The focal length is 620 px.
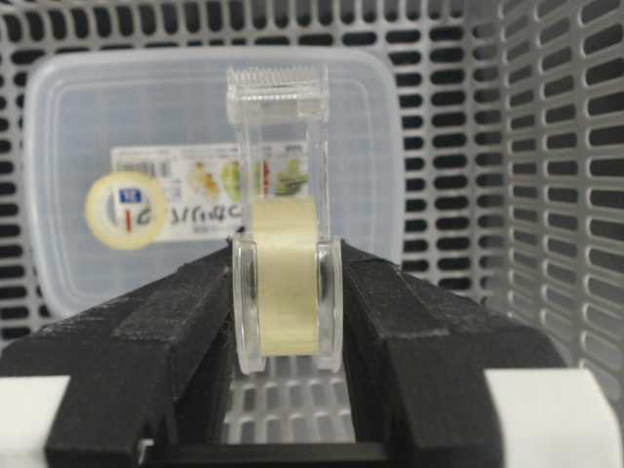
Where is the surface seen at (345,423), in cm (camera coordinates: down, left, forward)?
(12.0, -2.8, 38.3)

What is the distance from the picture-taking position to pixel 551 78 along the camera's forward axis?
0.352 meters

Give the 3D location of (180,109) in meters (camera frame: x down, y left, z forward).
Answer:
(-0.066, 0.066, 0.340)

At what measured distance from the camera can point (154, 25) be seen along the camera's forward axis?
412mm

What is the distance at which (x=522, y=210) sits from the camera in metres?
0.402

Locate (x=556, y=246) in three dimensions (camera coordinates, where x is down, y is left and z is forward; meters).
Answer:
(0.010, -0.154, 0.374)

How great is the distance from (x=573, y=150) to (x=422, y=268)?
0.145 meters

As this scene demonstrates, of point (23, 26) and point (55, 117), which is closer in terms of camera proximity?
point (55, 117)

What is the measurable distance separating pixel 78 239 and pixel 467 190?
0.837 ft

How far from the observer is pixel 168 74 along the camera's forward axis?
338 millimetres

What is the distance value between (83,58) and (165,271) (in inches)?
4.87

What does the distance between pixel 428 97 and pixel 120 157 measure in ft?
0.684

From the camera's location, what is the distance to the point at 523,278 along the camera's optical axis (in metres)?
0.410

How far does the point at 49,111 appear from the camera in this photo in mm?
336

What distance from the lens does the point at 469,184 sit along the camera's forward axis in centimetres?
42.8

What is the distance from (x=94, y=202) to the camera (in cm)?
33.1

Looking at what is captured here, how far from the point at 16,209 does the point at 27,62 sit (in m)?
0.099

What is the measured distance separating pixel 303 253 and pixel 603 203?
284 mm

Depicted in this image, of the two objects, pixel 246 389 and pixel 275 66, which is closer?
pixel 275 66

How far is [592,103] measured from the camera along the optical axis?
1.095 feet
